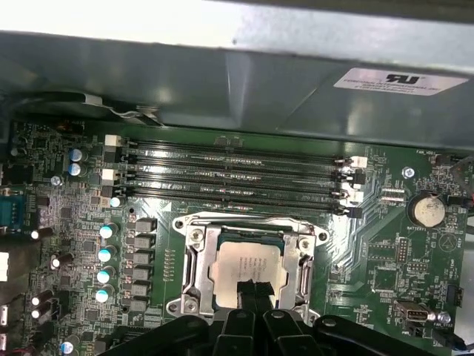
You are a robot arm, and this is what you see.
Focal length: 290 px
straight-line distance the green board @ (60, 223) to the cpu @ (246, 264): 12.7 cm
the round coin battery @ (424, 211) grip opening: 2.3 cm
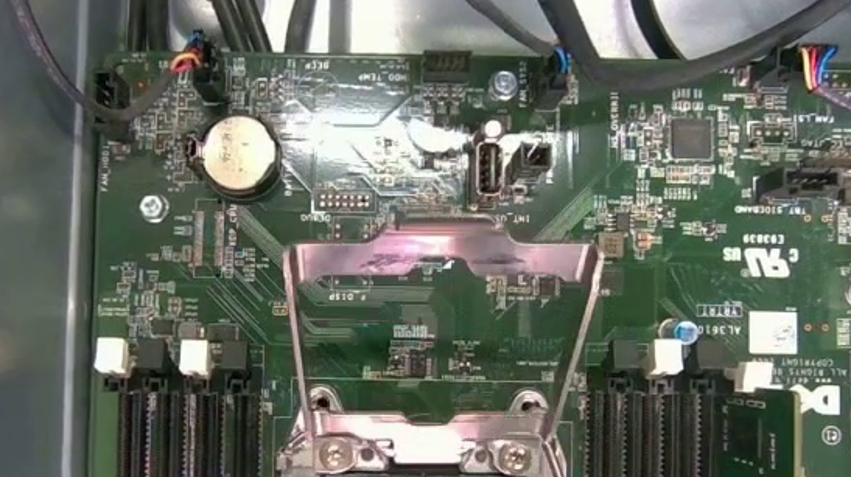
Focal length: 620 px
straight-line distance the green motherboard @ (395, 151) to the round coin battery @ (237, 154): 4.3 cm
